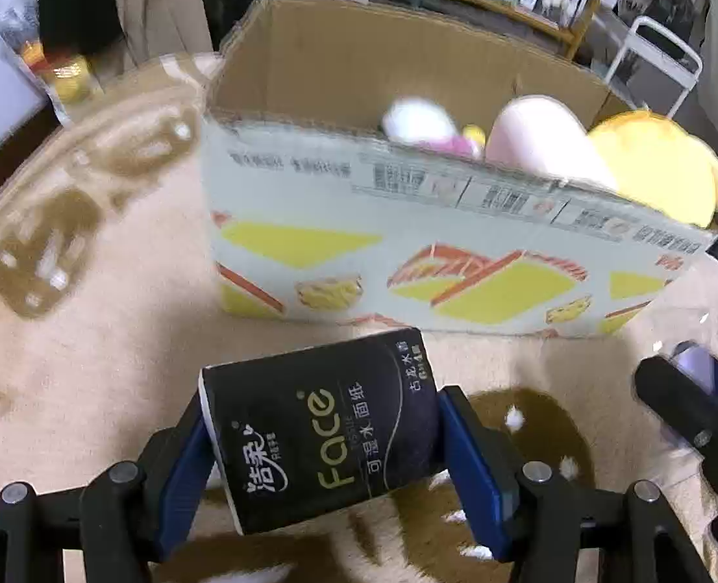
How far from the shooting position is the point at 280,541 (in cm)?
14.1

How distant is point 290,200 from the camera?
124mm

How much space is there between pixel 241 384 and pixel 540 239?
12.0 cm

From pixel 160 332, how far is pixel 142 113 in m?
0.222

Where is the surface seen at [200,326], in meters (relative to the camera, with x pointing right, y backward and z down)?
(-0.077, -0.184, 0.017)

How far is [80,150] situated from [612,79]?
1035 mm

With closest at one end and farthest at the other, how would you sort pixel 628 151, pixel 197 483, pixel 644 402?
1. pixel 197 483
2. pixel 644 402
3. pixel 628 151

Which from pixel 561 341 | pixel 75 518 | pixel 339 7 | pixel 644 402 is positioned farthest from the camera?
pixel 561 341

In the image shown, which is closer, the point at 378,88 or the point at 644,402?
the point at 644,402

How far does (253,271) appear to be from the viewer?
15.7 centimetres

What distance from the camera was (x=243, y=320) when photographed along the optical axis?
18.9cm

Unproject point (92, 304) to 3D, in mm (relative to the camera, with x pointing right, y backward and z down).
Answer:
(-144, -183, 7)

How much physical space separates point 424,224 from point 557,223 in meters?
0.052

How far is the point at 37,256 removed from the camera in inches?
7.51

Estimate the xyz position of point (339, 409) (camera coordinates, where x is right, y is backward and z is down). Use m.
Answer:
(-0.005, -0.101, 0.030)

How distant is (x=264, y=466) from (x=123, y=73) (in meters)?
1.000

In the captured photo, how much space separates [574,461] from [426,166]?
180 millimetres

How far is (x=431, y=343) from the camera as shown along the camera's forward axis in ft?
0.676

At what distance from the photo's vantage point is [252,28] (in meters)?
0.156

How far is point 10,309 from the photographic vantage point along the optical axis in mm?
176

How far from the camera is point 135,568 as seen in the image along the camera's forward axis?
0.047 m

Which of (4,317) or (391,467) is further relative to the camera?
(4,317)

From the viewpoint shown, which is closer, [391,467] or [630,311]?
[391,467]
